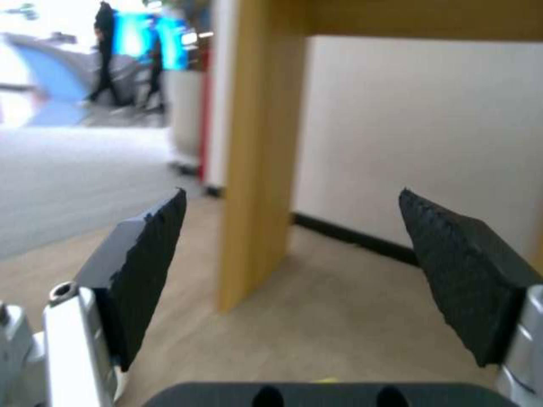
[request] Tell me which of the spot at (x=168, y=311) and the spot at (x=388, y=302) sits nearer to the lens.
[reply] The spot at (x=168, y=311), it seems.
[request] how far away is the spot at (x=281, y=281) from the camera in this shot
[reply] 0.885 metres.
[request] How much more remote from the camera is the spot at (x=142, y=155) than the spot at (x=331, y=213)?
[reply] Estimated 0.986 metres.
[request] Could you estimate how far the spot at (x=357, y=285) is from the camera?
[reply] I'd say 0.932 metres.
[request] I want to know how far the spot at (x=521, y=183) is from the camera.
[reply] Estimated at 0.954 metres.
